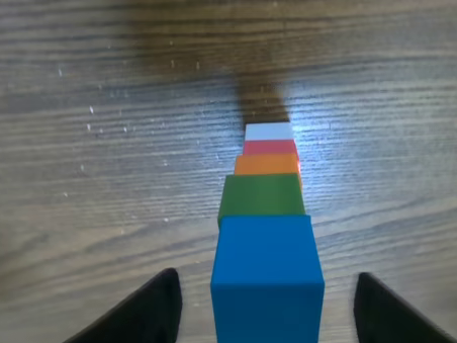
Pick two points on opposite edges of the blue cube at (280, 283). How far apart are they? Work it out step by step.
True size ≈ 2.6 cm
Edge pixels: (211, 283), (324, 283)
Size in the image = 324 - 211 = 113 px
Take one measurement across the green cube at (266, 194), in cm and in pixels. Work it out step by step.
True size ≈ 2.5 cm
Edge pixels: (221, 200), (301, 190)
Size in the image = √((301 - 221)² + (200 - 190)²) = 81 px
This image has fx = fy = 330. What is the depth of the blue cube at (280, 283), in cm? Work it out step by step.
Distance = focal length × true size / size in the image = 330 × 2.6 / 113 = 7.6 cm
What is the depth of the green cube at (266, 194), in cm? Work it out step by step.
Distance = focal length × true size / size in the image = 330 × 2.5 / 81 = 10.2 cm
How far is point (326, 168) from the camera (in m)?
0.206
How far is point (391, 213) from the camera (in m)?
0.224
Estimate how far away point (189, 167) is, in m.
0.203
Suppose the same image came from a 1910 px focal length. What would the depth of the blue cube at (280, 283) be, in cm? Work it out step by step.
Distance = focal length × true size / size in the image = 1910 × 2.6 / 113 = 43.9 cm
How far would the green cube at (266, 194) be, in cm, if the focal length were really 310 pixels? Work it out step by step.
Distance = focal length × true size / size in the image = 310 × 2.5 / 81 = 9.6 cm
